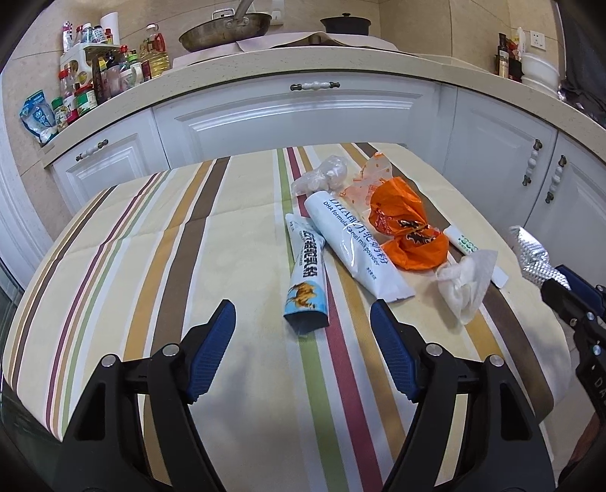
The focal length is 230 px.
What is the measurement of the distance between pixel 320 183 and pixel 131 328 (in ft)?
0.844

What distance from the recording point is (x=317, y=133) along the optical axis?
554 mm

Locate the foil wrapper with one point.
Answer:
[534,257]

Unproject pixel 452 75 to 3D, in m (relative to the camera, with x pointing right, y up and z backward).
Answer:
(0.417, 0.478, -0.429)

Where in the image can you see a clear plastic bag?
[322, 175]

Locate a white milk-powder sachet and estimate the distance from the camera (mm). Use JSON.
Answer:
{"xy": [356, 246], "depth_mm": 195}

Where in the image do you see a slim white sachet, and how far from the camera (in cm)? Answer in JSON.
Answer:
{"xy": [470, 246], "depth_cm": 19.7}

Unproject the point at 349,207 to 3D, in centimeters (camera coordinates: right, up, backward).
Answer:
(5.2, 4.3, -26.9)

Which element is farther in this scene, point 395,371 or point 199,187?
point 199,187

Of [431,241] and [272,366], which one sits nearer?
[272,366]

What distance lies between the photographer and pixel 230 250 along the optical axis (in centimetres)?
23.3

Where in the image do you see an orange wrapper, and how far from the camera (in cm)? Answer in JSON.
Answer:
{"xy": [409, 235], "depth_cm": 18.5}

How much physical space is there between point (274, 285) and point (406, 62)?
636 mm

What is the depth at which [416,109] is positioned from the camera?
0.552m

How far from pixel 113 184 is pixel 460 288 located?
0.730 m

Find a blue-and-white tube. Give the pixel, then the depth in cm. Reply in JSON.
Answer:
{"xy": [306, 276], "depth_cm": 15.7}

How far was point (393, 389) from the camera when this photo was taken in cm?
12.4

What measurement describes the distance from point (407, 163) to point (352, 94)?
0.918 ft

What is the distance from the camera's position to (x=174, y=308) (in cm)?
18.2

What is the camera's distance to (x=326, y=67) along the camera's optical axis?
1.390ft

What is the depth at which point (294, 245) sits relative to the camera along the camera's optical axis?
0.707 ft

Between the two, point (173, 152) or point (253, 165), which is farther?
point (173, 152)

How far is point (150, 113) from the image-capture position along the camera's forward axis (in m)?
0.394
